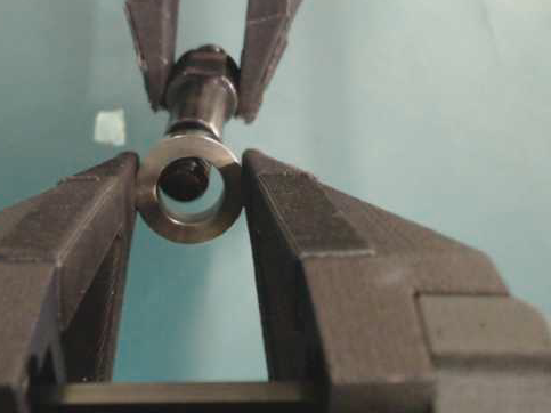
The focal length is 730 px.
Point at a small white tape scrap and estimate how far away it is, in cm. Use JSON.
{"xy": [111, 128], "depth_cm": 27.2}
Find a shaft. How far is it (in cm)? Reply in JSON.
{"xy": [200, 96], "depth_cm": 16.2}
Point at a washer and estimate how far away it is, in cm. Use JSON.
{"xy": [188, 227], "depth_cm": 16.1}
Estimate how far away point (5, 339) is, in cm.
7.2
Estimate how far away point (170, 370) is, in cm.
22.3
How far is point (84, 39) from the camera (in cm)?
29.6
